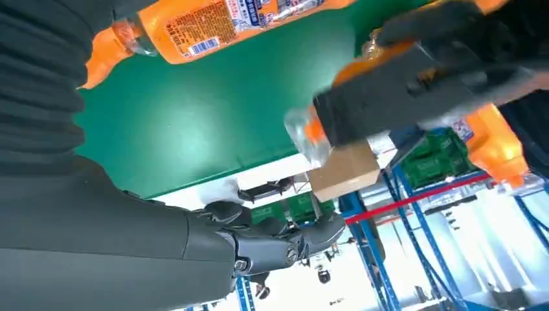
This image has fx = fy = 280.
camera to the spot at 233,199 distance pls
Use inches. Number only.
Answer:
40.4
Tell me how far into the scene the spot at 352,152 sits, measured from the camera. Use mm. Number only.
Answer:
839
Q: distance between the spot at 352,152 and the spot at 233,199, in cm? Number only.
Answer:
46.0
